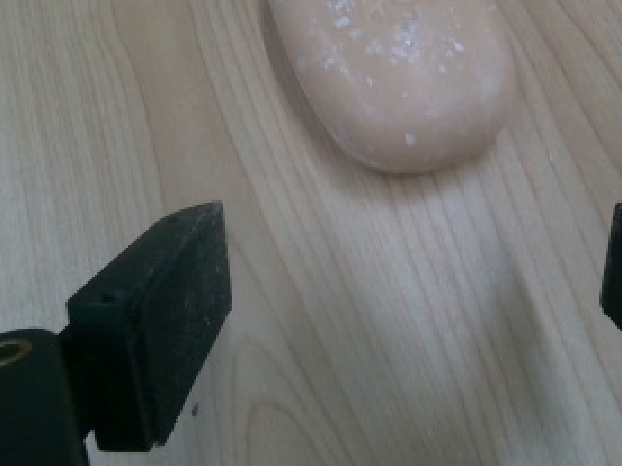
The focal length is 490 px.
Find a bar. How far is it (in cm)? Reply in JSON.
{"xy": [391, 41], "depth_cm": 11.8}
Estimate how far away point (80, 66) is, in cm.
14.2
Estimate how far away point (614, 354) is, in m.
0.124
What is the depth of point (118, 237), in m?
0.126
